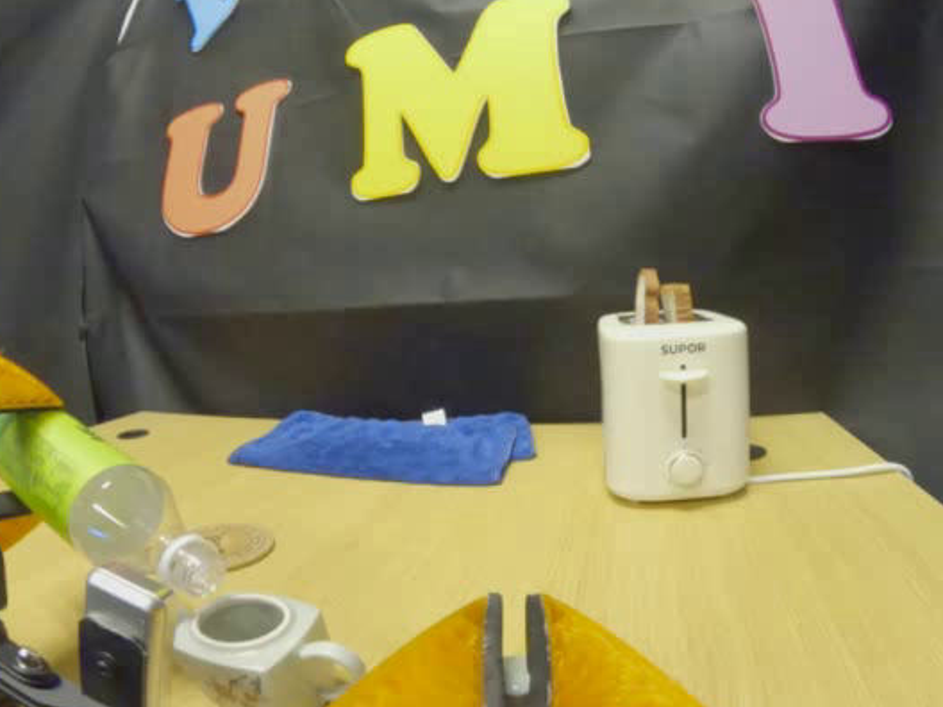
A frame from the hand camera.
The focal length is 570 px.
> Give me the range from the camera to the white toaster near column 670, row 366. Measure in centimeters.
42.2 centimetres.
> Does the white toaster near column 670, row 366 fit in 9 centimetres of space side to side? Write 1 for yes and 0 for no.
0
